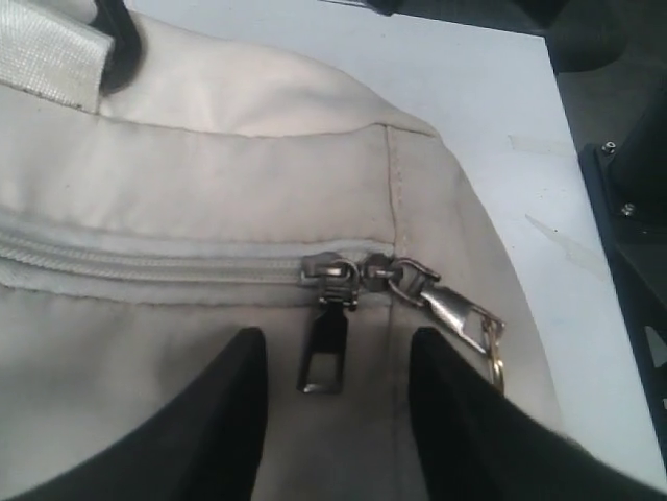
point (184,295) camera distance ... 11.9 cm
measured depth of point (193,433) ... 7.5 cm
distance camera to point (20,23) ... 12.1 cm
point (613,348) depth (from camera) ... 31.0 cm
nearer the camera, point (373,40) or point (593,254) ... point (593,254)
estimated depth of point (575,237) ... 36.7 cm
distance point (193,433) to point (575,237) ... 35.1 cm
